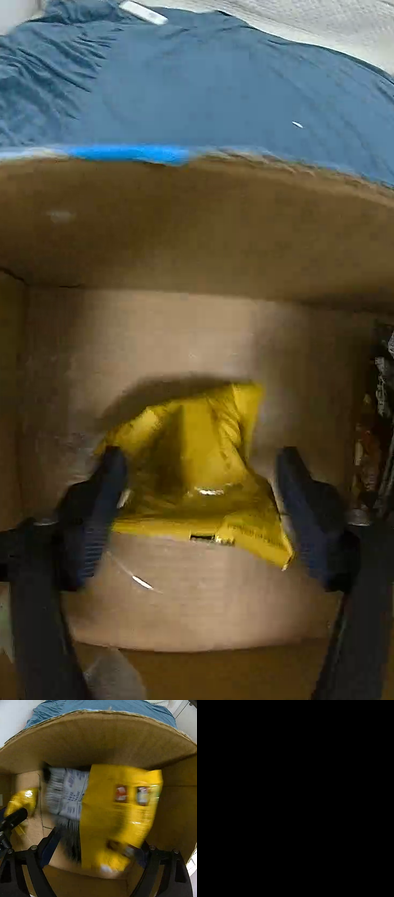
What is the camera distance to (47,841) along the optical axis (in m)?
0.075

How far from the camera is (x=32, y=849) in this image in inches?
2.28

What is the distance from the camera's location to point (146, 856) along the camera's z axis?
62mm

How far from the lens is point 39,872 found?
37 millimetres
